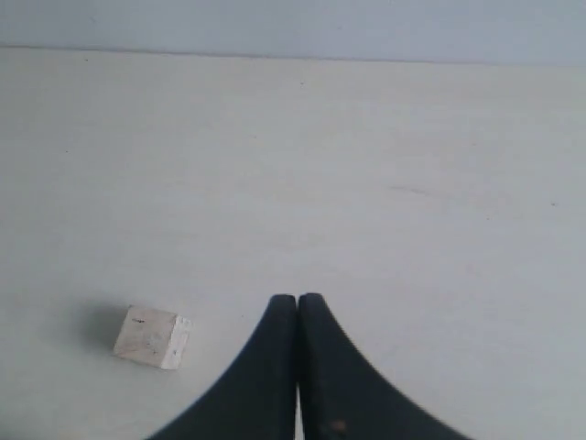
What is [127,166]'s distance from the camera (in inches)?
17.34

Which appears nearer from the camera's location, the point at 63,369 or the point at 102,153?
the point at 63,369

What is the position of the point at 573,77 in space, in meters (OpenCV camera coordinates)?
(0.262, -0.116, 0.423)

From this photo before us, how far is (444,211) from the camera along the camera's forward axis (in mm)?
387

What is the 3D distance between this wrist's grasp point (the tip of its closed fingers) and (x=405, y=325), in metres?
0.26

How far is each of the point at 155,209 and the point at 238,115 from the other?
12.3 centimetres

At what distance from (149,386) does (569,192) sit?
0.38 m

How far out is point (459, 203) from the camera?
38.9cm

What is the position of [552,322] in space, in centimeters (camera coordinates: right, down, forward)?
(19.8, 9.1, 34.6)

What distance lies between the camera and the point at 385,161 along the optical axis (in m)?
0.41

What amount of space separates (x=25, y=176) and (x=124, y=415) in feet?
0.82

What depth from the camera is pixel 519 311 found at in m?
0.35

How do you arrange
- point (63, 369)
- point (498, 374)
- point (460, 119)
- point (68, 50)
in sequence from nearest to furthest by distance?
point (498, 374)
point (63, 369)
point (460, 119)
point (68, 50)

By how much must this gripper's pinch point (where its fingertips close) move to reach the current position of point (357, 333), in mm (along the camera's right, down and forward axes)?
(51, 69, 238)

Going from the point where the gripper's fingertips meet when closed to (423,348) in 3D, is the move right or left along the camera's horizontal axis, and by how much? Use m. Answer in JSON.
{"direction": "right", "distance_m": 0.100}

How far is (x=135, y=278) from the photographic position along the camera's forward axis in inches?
15.60

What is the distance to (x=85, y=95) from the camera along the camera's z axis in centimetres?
48.0

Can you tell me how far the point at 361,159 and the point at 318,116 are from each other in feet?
0.20

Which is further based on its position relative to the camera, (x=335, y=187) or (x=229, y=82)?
(x=229, y=82)

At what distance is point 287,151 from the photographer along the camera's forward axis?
1.400ft

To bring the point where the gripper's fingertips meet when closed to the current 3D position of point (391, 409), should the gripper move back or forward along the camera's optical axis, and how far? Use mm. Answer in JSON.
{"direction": "back", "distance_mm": 54}

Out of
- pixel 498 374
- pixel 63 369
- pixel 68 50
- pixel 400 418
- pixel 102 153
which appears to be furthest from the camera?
pixel 68 50

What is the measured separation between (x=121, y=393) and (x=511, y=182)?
366 mm

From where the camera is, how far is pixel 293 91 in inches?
17.81

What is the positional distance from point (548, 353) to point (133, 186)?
37.6 centimetres

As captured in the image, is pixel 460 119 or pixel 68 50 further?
pixel 68 50

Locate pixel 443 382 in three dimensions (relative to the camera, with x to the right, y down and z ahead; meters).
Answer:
(0.113, 0.134, 0.338)
